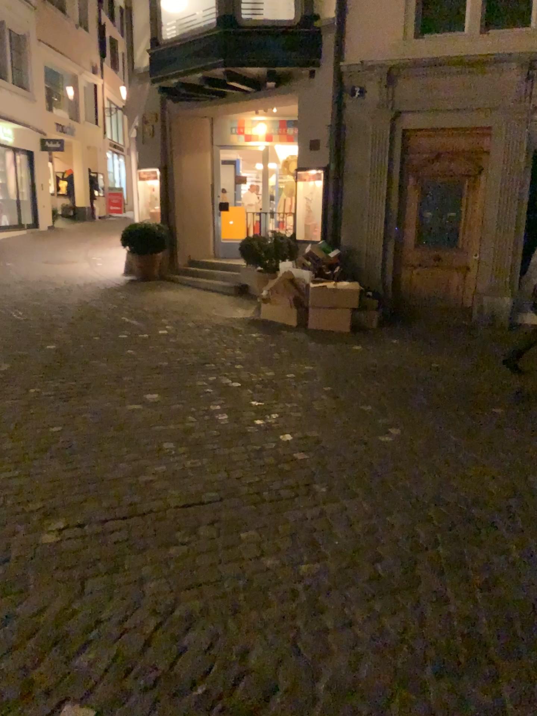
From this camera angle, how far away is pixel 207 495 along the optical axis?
294 centimetres

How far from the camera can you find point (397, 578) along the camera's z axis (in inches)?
90.4

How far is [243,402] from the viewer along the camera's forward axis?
14.2 ft

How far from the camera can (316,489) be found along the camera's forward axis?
304cm

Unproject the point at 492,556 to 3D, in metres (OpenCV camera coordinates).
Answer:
(0.93, 0.86, 2.47)

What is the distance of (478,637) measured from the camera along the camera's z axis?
2.01 m

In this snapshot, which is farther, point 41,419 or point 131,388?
point 131,388

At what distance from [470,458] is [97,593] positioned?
7.41ft

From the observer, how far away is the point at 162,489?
9.75ft

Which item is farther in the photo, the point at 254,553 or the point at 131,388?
the point at 131,388

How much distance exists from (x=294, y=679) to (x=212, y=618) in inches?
14.8

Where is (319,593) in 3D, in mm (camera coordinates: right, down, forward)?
(190, 898, 2203)

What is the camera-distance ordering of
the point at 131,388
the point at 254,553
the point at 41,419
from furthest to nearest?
the point at 131,388 → the point at 41,419 → the point at 254,553

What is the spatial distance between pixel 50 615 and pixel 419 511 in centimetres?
167

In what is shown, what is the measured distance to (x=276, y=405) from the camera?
4297mm

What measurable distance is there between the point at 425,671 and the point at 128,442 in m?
2.19

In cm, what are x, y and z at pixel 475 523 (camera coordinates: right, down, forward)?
(96, 79, 274)

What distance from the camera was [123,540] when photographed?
251 cm

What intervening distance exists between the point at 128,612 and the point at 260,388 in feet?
8.88

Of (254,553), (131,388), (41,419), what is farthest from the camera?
(131,388)

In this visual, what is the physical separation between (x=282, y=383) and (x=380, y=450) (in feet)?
4.68

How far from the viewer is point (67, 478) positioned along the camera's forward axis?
3062mm
